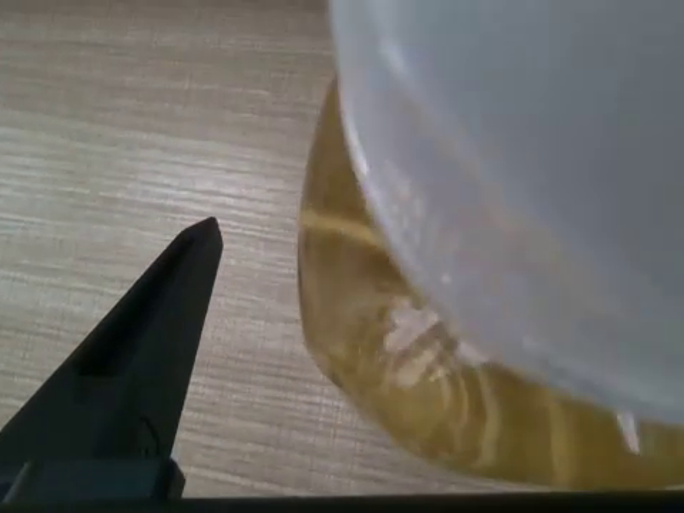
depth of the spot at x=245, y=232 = 7.7 inches
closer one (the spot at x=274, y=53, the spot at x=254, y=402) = the spot at x=254, y=402
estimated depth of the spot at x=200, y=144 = 8.2 inches
